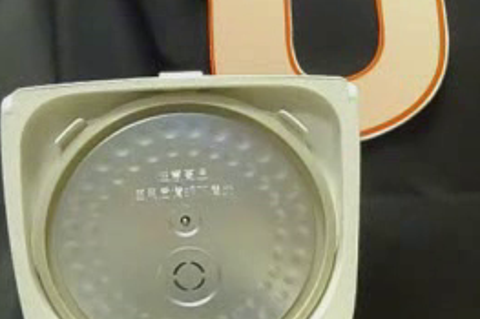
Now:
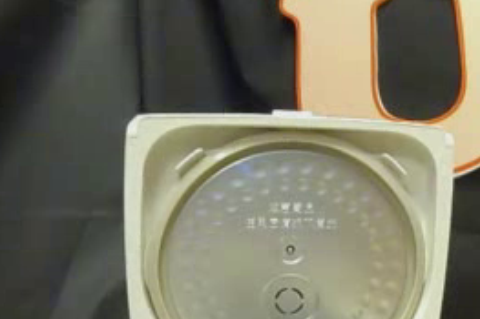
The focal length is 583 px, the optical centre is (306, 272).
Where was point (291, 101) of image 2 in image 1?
[201, 67]
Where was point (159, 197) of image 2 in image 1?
[41, 173]
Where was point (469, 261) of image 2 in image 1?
[396, 224]
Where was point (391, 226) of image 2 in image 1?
[295, 189]
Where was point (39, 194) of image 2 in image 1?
out of view
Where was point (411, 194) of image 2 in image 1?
[314, 152]
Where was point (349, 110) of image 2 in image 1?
[255, 70]
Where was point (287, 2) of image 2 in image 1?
out of view
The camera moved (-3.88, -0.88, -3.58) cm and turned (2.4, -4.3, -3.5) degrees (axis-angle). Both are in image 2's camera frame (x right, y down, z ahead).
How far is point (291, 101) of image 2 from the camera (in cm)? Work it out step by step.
In image 1: (201, 67)
Lens distortion: too large to triangulate
Estimated depth ≈ 76.7 cm
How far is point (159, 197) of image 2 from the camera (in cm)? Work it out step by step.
In image 1: (41, 173)
Lens distortion: too large to triangulate
Estimated depth ≈ 41.0 cm
